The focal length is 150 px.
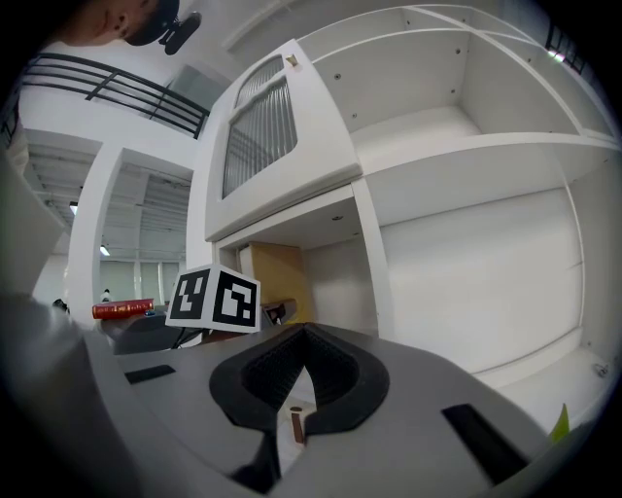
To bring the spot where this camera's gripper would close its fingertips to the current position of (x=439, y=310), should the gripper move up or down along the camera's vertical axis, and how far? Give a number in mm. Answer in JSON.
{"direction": "down", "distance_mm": 90}

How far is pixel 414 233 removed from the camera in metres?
0.299

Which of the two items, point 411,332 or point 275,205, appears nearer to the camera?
point 275,205

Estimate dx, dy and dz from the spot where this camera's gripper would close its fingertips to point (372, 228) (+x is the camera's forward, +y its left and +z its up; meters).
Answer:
(0.020, -0.062, 0.071)

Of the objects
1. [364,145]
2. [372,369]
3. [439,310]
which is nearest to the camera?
[372,369]

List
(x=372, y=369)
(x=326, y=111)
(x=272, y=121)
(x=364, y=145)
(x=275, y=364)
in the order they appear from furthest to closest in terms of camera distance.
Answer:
(x=364, y=145), (x=272, y=121), (x=326, y=111), (x=275, y=364), (x=372, y=369)

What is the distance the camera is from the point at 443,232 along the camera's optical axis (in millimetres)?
266

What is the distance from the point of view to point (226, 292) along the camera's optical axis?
13.9cm

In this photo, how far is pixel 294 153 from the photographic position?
0.511ft

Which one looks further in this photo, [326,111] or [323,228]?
[323,228]

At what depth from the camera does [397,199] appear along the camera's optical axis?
0.188 meters

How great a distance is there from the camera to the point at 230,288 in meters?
0.144

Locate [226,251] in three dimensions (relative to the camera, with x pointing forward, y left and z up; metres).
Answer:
(0.266, 0.166, -0.007)

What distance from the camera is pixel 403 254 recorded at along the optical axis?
0.308 m

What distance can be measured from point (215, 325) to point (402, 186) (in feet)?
0.820

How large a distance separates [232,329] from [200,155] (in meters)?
1.783

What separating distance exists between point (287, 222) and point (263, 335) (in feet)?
0.434

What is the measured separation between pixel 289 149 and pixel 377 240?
0.511 ft

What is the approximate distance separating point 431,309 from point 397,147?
421 mm

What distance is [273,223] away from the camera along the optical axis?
18.6cm

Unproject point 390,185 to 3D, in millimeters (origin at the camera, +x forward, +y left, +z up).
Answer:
(149, -90, 71)

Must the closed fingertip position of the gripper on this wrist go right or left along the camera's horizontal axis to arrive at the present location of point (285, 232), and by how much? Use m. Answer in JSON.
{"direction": "left", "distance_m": 0.033}

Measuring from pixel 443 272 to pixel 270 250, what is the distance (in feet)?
1.225

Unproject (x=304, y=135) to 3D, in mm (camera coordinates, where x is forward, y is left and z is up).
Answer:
(151, 8, 134)

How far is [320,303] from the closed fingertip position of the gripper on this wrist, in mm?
307

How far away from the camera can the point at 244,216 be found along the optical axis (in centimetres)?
19.3
